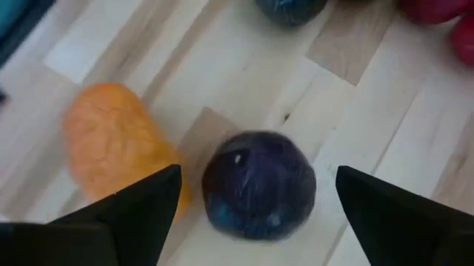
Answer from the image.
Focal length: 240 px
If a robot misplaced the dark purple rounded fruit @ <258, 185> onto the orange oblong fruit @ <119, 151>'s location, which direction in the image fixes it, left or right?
right

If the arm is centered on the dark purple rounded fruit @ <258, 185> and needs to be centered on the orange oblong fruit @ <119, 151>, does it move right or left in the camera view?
left

